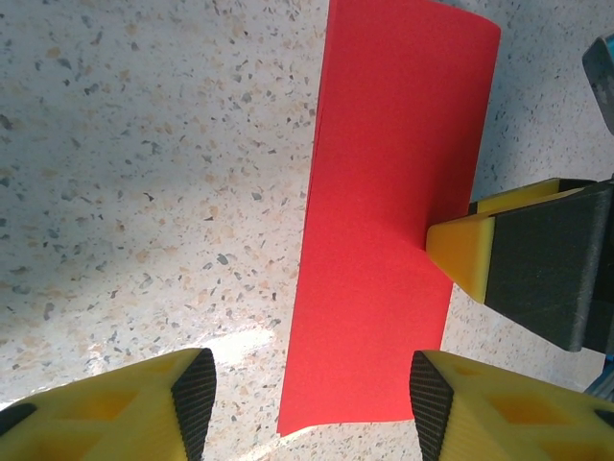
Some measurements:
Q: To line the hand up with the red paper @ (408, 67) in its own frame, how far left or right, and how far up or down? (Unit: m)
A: right: 0.043 m and up: 0.062 m
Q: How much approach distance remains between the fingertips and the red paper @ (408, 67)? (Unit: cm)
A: approx. 11.7 cm
